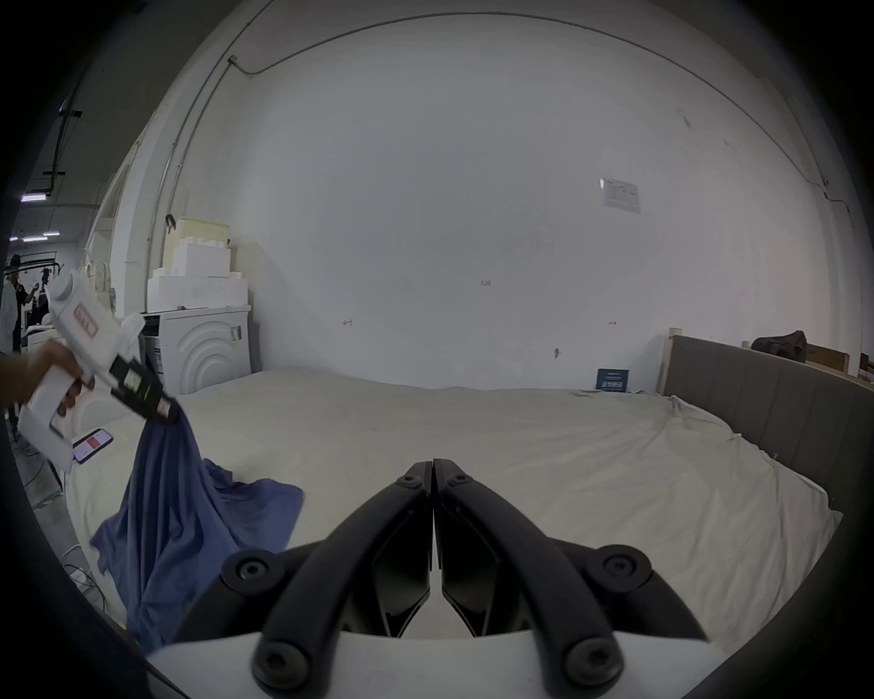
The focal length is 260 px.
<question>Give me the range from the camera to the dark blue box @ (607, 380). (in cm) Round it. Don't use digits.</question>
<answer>One hundred five centimetres</answer>
